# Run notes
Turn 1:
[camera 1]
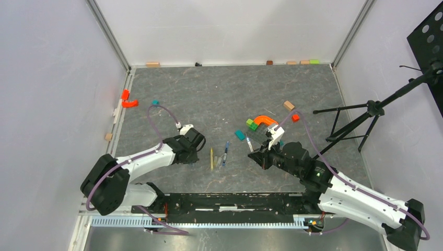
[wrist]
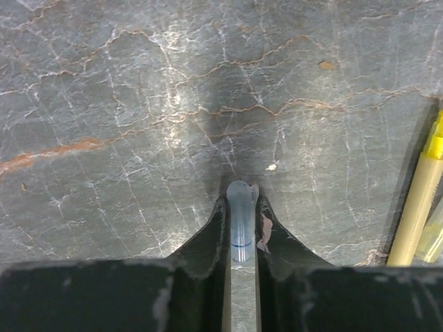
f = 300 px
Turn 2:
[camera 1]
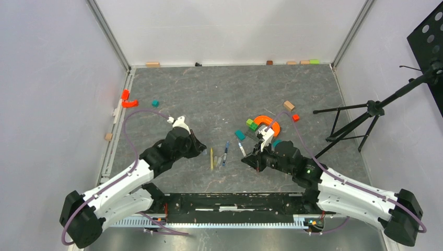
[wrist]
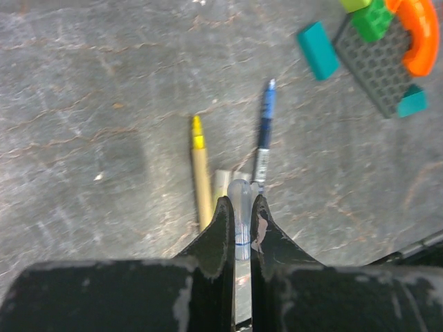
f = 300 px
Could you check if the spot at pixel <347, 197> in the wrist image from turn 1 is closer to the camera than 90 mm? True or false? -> False.
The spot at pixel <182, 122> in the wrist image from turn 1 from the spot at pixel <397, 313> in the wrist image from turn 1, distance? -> I get 117 mm.
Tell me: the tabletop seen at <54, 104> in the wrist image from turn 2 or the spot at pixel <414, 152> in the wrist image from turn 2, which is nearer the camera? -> Going with the tabletop seen at <54, 104> in the wrist image from turn 2.
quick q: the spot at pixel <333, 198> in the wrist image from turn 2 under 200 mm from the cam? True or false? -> False.
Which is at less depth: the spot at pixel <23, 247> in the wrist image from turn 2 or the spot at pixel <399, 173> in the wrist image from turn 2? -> The spot at pixel <23, 247> in the wrist image from turn 2 is the nearer one.
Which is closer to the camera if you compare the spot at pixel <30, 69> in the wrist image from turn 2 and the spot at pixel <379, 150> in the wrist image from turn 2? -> The spot at pixel <30, 69> in the wrist image from turn 2 sits closer.
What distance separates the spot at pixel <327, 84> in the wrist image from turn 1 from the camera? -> 125 mm or so.
